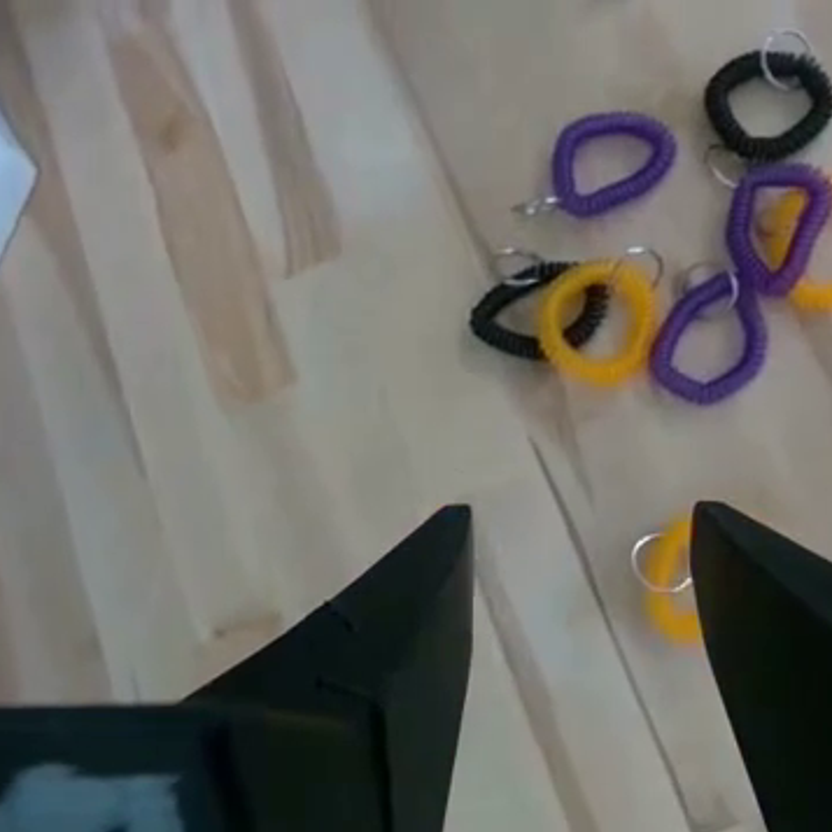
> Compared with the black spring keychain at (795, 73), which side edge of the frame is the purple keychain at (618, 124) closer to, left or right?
Left
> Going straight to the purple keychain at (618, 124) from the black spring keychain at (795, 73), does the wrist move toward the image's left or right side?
Left
